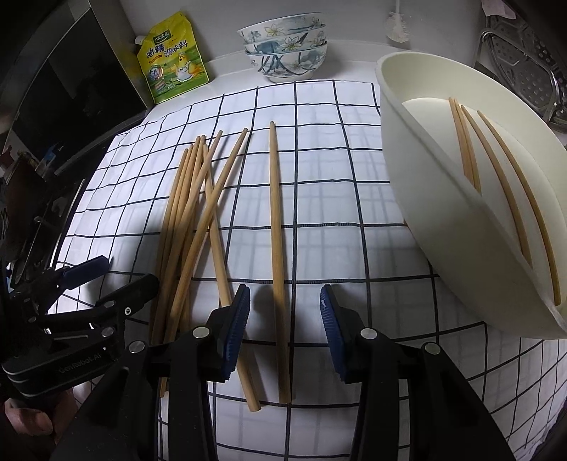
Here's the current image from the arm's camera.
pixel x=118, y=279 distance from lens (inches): 6.2
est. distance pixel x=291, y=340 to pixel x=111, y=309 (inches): 4.2
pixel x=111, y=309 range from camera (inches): 3.5
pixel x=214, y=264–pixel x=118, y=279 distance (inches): 4.3
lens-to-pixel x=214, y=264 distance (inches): 5.7
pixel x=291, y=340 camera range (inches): 4.7
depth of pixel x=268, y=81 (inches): 10.6
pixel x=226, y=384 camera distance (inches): 4.4
